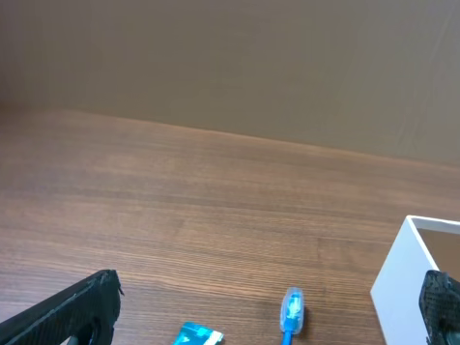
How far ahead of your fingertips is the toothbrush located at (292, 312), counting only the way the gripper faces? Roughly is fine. The forward distance from the fingertips along the approach axis to the toothbrush located at (292, 312) is 117 mm.
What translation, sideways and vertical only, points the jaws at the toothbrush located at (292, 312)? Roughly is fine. Getting the TCP in line with the toothbrush located at (292, 312) takes 18 mm right and 151 mm down.
